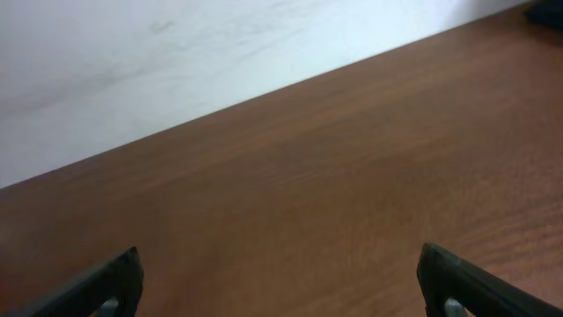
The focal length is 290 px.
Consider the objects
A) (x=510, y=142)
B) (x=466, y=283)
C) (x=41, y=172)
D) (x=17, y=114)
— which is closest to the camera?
(x=466, y=283)

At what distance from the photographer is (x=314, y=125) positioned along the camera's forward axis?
451 millimetres

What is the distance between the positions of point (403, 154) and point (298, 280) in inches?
8.09

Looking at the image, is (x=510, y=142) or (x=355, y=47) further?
(x=355, y=47)

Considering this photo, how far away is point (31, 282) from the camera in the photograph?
0.37m

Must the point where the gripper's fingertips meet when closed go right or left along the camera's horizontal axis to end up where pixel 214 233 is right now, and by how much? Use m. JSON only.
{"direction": "left", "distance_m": 0.084}

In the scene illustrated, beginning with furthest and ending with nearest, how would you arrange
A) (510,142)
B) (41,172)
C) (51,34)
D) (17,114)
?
(41,172)
(17,114)
(51,34)
(510,142)

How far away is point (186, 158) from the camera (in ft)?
1.54

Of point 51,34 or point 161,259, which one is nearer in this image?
point 161,259

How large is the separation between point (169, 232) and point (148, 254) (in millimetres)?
35

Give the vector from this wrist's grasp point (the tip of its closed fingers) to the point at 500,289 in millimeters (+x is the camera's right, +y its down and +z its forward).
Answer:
(50, -4, -32)

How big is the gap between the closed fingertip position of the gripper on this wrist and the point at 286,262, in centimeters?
22.3

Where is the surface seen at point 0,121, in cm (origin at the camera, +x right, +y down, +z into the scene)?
(-46.8, -6.1, 46.9)

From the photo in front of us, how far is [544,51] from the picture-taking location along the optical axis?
0.44 m

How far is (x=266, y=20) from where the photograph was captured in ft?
1.54

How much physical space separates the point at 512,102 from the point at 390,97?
0.522ft

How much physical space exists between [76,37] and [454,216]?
554 millimetres

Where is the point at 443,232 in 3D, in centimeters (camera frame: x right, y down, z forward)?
(16.2, 7.3, 28.5)

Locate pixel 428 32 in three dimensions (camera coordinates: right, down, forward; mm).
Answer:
(285, -248, 554)

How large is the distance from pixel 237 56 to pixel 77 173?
1.192 feet

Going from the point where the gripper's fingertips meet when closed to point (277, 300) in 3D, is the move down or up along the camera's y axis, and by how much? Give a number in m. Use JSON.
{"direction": "down", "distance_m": 0.105}

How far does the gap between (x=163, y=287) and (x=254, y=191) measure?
0.15 m

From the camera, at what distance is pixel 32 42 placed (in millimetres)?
410

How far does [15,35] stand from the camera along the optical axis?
15.78 inches

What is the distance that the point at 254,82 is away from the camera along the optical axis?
1.754ft

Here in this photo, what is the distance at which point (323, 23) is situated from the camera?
49.3 centimetres

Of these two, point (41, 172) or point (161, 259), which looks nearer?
point (161, 259)
